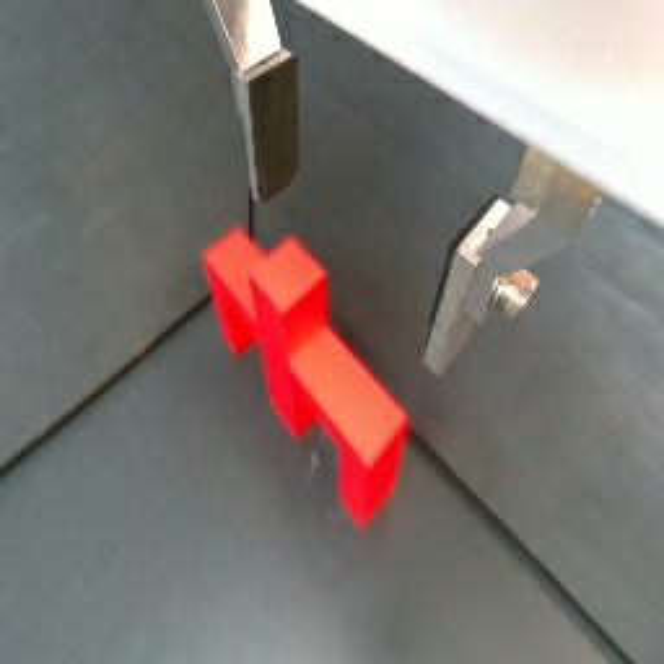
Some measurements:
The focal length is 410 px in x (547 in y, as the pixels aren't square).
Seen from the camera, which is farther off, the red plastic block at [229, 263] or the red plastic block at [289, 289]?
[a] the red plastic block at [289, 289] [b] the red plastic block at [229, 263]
b
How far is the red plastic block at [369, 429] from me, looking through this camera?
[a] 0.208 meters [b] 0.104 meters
a
